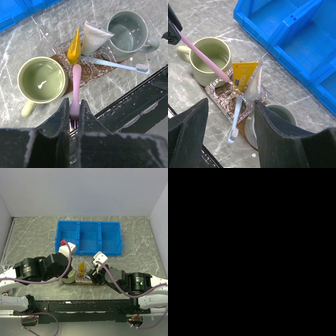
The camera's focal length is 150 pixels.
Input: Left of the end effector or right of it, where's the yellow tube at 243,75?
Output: Right.
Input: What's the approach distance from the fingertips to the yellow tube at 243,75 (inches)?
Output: ~4.7 inches.
